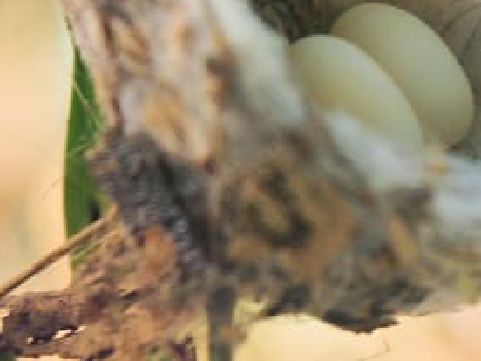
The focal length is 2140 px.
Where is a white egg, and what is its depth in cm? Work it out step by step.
Location: (413, 67)
Edges: (358, 4), (469, 129)
Apparent size = √((469 - 358)² + (129 - 4)²) = 167 px
Real size ≈ 1.2 cm
Depth = focal length · real size / apparent size = 2140 · 1.2 / 167 = 15.4 cm
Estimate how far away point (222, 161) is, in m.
0.125
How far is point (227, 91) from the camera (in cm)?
12.6
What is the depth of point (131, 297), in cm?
13.3
